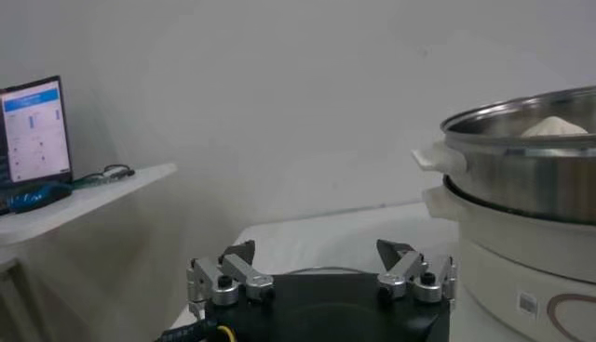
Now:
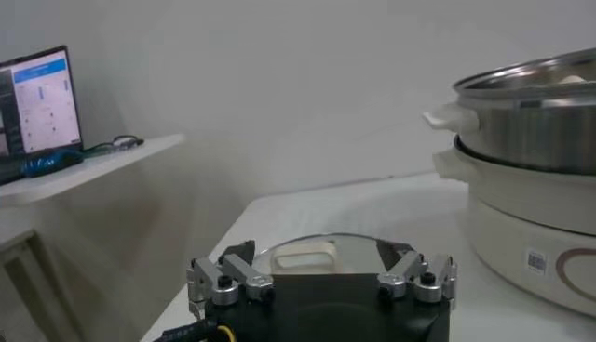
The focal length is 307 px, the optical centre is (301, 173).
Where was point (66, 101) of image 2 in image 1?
[57, 131]
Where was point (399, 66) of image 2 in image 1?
[388, 98]
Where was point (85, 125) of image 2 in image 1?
[75, 154]
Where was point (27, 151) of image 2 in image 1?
[14, 180]
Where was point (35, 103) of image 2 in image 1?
[25, 132]
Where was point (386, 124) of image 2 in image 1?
[377, 154]
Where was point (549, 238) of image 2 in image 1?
[539, 281]
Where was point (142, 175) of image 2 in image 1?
[133, 203]
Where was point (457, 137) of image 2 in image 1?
[446, 176]
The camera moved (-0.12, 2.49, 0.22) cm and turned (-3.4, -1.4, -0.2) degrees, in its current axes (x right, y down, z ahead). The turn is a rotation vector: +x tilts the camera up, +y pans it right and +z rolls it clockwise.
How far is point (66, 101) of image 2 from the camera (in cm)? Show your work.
In image 1: (57, 131)
Lens distortion: small
Without the rotation = (57, 131) rotated by (3.4, 1.4, 0.2) degrees = (67, 112)
Parallax in y = 112 − 101 = 11 px
Pixels from centre = 112 − 173 = -61 px
Depth = (focal length × move down − pixels from centre × move ahead) / parallax = (307 × 2.49 − (-61) × 0.22) / 11 = (764.43 − (-13.42)) / 11 = 777.85 / 11 = 70.7 cm
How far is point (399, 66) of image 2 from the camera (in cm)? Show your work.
In image 1: (388, 98)
Lens distortion: small
Without the rotation = (388, 98) rotated by (3.4, 1.4, 0.2) degrees = (398, 78)
Parallax in y = 78 − 66 = 12 px
Pixels from centre = 78 − 173 = -95 px
Depth = (focal length × move down − pixels from centre × move ahead) / parallax = (307 × 2.49 − (-95) × 0.22) / 12 = (764.43 − (-20.9)) / 12 = 785.33 / 12 = 65.4 cm
